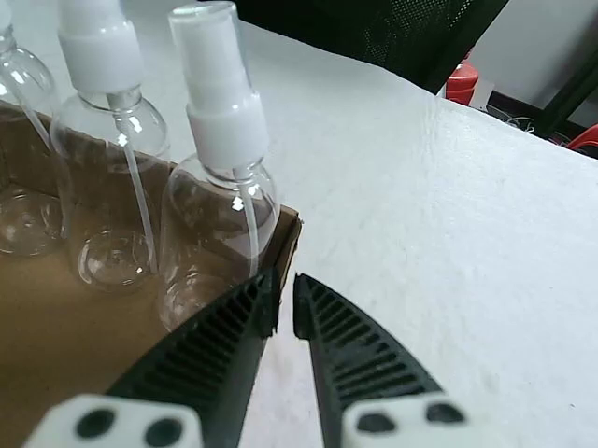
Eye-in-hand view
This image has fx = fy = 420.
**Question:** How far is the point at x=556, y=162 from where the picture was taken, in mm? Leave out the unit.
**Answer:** 409

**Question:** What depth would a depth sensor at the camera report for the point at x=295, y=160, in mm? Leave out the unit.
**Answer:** 304

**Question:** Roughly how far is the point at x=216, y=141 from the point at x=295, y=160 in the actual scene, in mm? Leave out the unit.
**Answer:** 187

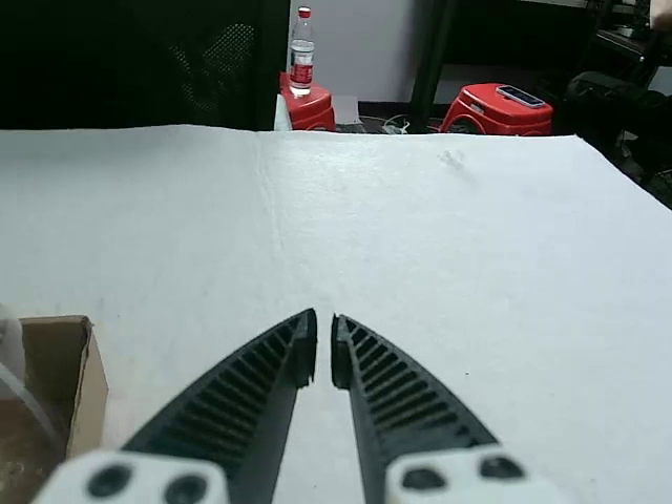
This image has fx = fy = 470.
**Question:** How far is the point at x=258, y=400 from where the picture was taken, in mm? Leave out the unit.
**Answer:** 100

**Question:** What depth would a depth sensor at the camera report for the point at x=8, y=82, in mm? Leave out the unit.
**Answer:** 446

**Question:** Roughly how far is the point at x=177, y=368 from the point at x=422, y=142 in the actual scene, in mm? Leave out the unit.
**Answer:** 331

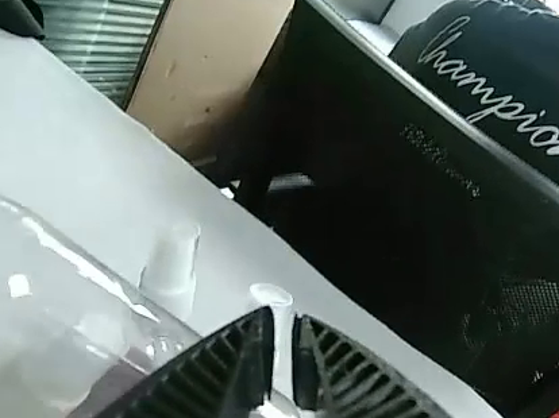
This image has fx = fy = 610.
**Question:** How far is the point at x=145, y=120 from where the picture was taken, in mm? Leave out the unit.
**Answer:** 1300

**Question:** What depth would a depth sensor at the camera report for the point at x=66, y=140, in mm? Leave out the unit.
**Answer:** 528

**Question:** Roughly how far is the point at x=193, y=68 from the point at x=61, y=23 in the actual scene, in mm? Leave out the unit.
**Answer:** 330

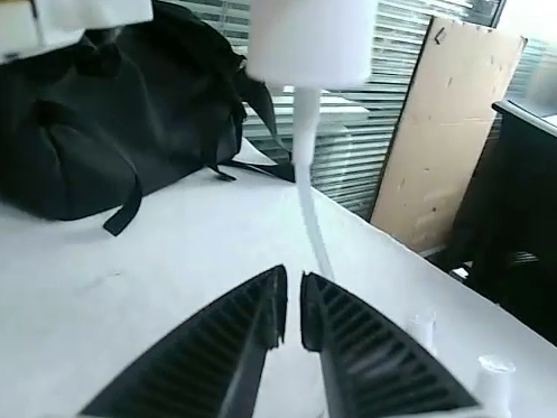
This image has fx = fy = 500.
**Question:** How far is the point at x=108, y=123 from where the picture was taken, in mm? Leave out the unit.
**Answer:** 578

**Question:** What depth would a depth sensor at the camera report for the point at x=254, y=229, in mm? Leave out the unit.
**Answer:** 606

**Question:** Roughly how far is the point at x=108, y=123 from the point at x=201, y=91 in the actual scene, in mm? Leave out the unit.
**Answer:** 159

